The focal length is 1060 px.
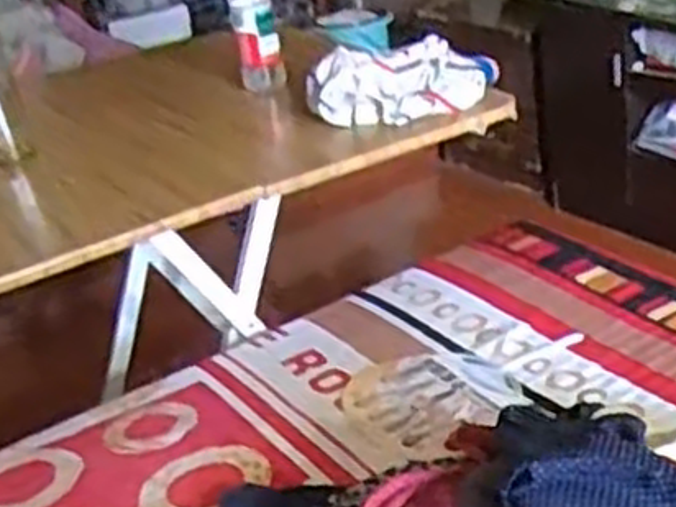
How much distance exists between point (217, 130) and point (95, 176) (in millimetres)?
228

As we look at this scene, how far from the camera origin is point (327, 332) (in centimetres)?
147.7

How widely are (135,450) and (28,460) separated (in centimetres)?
13.6

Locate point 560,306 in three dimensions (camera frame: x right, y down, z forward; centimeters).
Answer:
(30.7, 7.2, 144.2)

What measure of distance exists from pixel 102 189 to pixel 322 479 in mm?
673

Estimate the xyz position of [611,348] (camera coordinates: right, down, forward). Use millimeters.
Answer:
(352, 122, 1335)

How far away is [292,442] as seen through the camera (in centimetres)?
125.3

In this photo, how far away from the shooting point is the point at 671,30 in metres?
2.599

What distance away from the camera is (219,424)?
1319 millimetres

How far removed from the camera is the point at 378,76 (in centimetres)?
153.1

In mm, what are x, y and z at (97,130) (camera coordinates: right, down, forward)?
(-358, -179, 1682)

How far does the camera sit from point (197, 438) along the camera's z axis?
4.235ft

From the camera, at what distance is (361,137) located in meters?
1.532

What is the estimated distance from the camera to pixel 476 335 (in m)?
1.428

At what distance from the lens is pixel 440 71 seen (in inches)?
61.33
